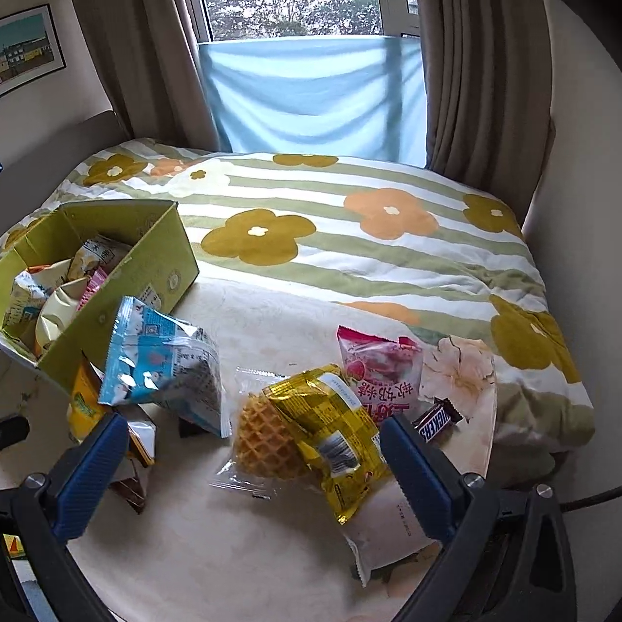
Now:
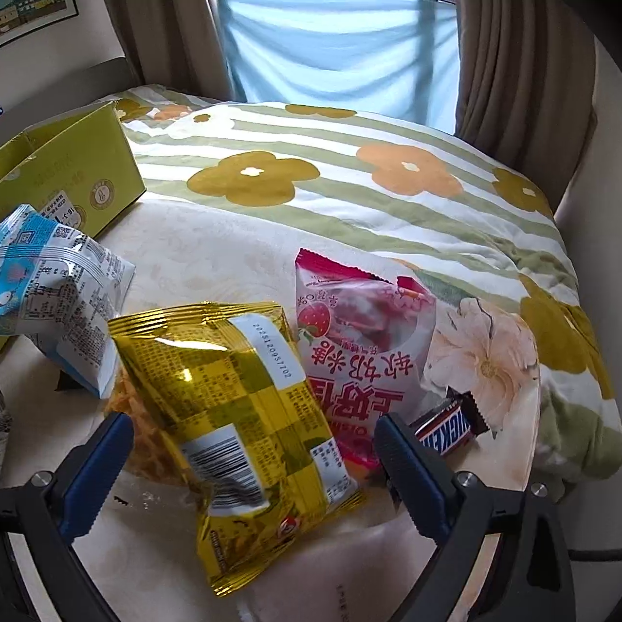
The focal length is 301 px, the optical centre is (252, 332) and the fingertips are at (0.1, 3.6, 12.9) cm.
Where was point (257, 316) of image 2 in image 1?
[330, 374]
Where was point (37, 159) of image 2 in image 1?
[132, 260]
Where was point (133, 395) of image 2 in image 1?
[259, 430]
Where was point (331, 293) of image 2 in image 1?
[362, 354]
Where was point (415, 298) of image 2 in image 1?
[410, 350]
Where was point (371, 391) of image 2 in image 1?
[392, 406]
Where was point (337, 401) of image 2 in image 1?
[374, 414]
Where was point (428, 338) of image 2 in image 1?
[420, 370]
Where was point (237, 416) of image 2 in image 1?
[338, 426]
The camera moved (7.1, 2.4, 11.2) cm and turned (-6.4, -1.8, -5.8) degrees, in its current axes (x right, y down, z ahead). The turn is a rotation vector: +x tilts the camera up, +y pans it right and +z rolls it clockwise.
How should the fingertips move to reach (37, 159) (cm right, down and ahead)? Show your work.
Match in image 1: (132, 260)
Lens distortion: too large to triangulate
Estimated depth ≈ 16.6 cm
Right of the camera ≈ -17.6 cm
Down from the camera ≈ -14.1 cm
From the fingertips = (right, down, depth) - fingertips = (-17.6, -14.1, 16.6) - (0.1, 3.6, 12.9) = (-17.7, -17.7, 3.7) cm
Between the fingers? no
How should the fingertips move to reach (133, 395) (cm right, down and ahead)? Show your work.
Match in image 1: (259, 430)
Lens distortion: small
Corrected for the turn = (259, 430) rotated by (6.4, 1.8, 5.8) degrees = (260, 395)
Disparity in x = 260 - 133 = 127 px
Pixels from centre = 260 - 252 = 8 px
Depth = (focal length × move right - pixels from centre × move ahead) / disparity = (301 × 7.1 - 8 × 11.2) / 127 = (2137.1 - 89.6) / 127 = 2047.5 / 127 = 16.1 cm
Right of the camera ≈ -6.9 cm
Down from the camera ≈ 3.6 cm
From the fingertips = (right, down, depth) - fingertips = (-6.9, 3.6, 16.1) - (0.1, 3.6, 12.9) = (-7.0, 0.0, 3.2) cm
Between the fingers? no
